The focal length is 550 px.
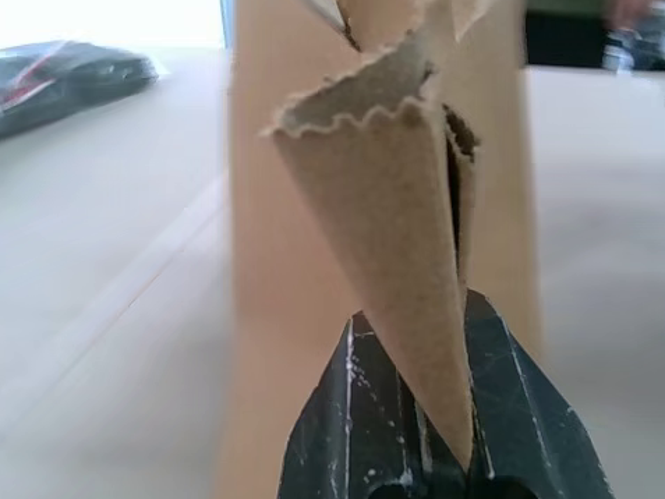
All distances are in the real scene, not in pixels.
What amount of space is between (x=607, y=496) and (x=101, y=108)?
61.3cm

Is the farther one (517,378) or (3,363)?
(3,363)

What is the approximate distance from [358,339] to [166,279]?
0.261m

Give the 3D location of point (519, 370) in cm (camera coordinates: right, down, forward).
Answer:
(2.3, 1.5, 6.7)

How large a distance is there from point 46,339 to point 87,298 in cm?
3.3

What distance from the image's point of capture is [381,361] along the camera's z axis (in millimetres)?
68

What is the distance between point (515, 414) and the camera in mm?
60

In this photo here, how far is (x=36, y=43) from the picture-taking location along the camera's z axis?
57.1 cm

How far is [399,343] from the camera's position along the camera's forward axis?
0.197 feet

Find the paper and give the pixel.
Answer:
(396,218)

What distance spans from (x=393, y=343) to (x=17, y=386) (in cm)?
24.4

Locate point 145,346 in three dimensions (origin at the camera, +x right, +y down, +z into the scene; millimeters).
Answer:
(-89, 47, 267)

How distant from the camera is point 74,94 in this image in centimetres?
55.6

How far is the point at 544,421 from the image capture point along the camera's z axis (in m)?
0.060

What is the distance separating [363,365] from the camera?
6.8cm

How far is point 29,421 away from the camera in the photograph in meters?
0.230

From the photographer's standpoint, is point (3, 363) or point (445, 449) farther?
point (3, 363)
